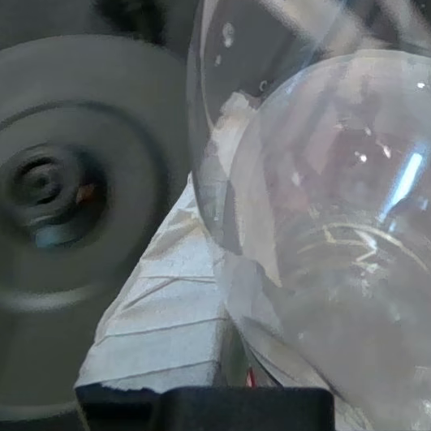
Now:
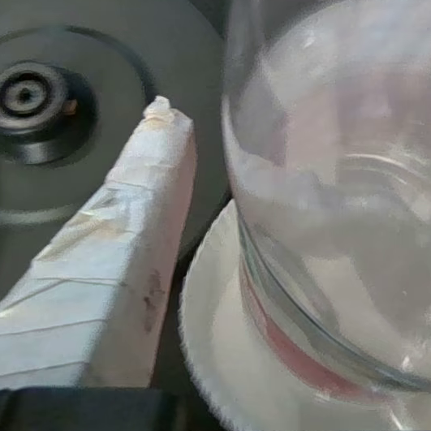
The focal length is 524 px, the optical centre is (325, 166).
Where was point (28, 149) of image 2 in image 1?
[42, 232]
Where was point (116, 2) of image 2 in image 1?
[131, 75]
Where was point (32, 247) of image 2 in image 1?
[49, 333]
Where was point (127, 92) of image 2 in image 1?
[138, 173]
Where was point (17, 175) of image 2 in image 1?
[31, 260]
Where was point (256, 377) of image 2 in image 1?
out of view
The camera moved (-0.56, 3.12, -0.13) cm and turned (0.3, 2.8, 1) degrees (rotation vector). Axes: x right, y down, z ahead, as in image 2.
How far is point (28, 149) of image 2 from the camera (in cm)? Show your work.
Match in image 1: (42, 232)
Lens distortion: small
Corrected for the turn = (42, 232) rotated by (-0.3, -2.8, -1) degrees = (9, 242)
Shift in y = 242 - 149 = 93 px
Pixels from centre = 242 - 166 = 76 px
Depth = (focal length · move down - pixels from centre · move ahead) / shift = (524 · 3.12 - 76 · (-0.13)) / 93 = (1634.88 - (-9.88)) / 93 = 1644.76 / 93 = 17.7 cm
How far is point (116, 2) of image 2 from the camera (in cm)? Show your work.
Match in image 1: (131, 75)
Lens distortion: small
Corrected for the turn = (131, 75) rotated by (-0.3, -2.8, -1) degrees = (100, 80)
Shift in y = 80 - 2 = 78 px
Pixels from centre = 80 - 166 = -86 px
Depth = (focal length · move down - pixels from centre · move ahead) / shift = (524 · 3.12 - (-86) · (-0.13)) / 78 = (1634.88 - 11.18) / 78 = 1623.7 / 78 = 20.8 cm
